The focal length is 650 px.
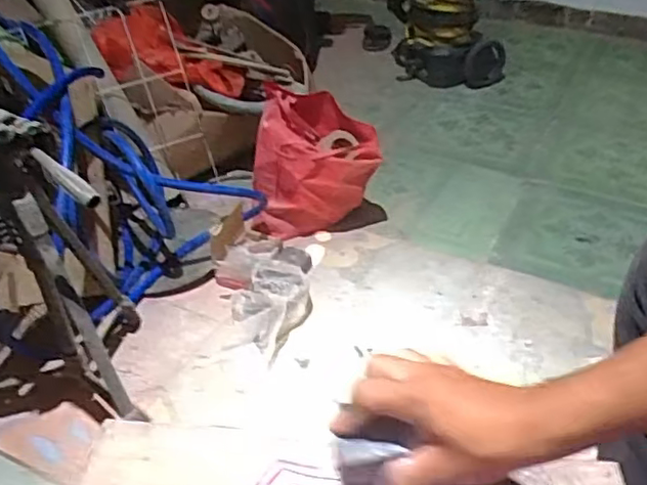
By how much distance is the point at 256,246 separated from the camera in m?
1.33

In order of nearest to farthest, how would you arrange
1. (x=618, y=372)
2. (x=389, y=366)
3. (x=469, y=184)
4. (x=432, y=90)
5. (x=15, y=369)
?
1. (x=618, y=372)
2. (x=389, y=366)
3. (x=15, y=369)
4. (x=469, y=184)
5. (x=432, y=90)

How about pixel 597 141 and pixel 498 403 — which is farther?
pixel 597 141

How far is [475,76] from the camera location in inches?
80.19

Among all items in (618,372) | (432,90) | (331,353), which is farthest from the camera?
(432,90)

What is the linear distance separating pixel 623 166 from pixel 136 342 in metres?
1.28

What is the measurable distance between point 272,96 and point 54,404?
720 millimetres

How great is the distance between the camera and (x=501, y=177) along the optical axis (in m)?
1.62

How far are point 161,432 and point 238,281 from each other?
713mm

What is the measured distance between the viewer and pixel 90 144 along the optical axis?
1.14 m

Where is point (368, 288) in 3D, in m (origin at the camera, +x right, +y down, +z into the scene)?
(0.091, 0.093, 1.315)

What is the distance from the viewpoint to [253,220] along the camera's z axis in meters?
1.42

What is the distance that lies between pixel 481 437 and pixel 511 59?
74.28 inches

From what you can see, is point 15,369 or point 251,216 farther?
point 251,216

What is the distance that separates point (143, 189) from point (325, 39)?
4.332ft

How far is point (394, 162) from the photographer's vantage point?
167.8 cm

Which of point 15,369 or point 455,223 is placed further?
point 455,223

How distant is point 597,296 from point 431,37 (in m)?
1.03

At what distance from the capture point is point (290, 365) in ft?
3.78

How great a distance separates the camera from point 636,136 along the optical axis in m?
1.79

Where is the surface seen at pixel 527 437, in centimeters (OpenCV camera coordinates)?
(12.8, 12.2, 40.0)

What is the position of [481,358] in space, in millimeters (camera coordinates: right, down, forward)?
(290, 213, 1172)

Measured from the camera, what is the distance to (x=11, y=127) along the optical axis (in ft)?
2.61
